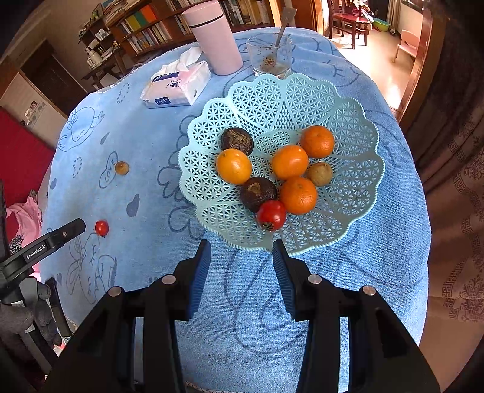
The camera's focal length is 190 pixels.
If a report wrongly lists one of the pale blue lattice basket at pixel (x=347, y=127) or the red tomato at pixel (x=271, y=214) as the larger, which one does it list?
the red tomato
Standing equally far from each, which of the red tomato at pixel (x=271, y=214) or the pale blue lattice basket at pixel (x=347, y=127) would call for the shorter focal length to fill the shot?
the pale blue lattice basket
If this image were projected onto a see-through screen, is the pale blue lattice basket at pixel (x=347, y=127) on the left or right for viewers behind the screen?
left
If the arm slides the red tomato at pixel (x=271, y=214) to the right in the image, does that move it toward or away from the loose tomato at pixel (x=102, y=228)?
away from
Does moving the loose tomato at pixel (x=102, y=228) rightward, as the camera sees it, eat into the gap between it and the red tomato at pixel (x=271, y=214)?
yes
